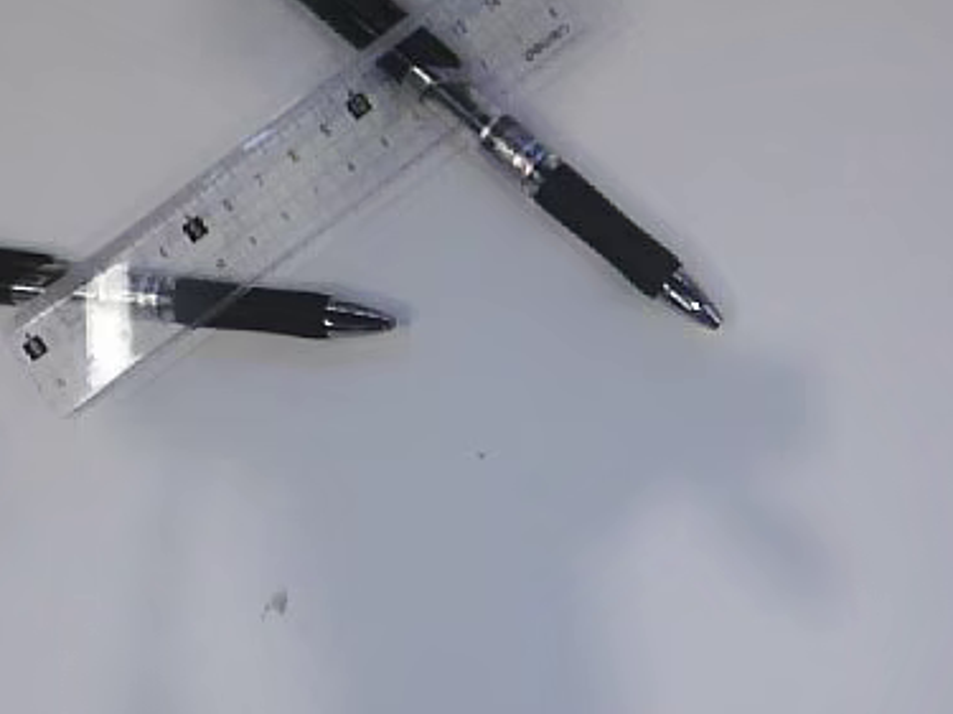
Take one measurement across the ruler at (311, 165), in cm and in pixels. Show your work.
Physical span ≈ 2.7 cm
Edge pixels: (278, 120), (348, 214)
Span in the image = sqrt((348 - 278)^2 + (214 - 120)^2) = 117 px
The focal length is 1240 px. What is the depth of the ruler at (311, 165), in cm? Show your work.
Distance from the camera = focal length * physical span / span in the image = 1240 * 2.7 / 117 = 28.6 cm
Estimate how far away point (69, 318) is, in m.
0.311
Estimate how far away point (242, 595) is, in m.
0.317
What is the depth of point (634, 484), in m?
0.304
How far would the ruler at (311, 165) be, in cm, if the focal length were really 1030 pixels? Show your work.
Distance from the camera = focal length * physical span / span in the image = 1030 * 2.7 / 117 = 23.8 cm
